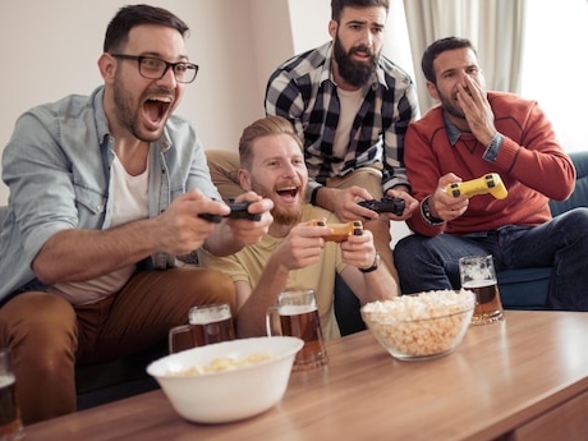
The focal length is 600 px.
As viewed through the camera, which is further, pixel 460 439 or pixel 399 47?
pixel 399 47

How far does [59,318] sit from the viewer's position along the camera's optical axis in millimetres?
1351

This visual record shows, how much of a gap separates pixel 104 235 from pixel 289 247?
1.31ft

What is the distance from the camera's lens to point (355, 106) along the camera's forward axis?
2.36 meters

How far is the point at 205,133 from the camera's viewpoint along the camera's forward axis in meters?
3.58

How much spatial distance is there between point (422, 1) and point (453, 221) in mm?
1838

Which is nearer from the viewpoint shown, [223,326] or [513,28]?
[223,326]

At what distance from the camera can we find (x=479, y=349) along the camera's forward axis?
3.44ft

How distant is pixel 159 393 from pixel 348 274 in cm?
76

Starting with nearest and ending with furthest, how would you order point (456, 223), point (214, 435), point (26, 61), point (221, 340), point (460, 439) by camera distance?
1. point (460, 439)
2. point (214, 435)
3. point (221, 340)
4. point (456, 223)
5. point (26, 61)

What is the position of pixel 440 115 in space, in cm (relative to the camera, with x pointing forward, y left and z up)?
(233, -57, 41)

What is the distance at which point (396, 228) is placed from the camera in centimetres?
373

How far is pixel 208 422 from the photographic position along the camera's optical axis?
2.76ft

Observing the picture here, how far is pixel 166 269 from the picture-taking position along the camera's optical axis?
1713mm

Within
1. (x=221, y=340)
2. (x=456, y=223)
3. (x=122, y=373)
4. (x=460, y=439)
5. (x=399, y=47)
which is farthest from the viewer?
(x=399, y=47)

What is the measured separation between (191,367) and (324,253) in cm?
85

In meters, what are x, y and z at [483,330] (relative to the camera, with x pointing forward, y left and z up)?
(1.21, -0.38, -0.22)

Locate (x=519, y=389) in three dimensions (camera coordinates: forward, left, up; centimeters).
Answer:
(80, -30, -23)

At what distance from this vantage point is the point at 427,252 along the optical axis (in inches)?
80.1

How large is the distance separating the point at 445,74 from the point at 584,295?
957 millimetres

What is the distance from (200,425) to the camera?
0.86 meters

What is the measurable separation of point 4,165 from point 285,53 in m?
2.32

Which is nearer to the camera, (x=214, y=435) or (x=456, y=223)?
(x=214, y=435)
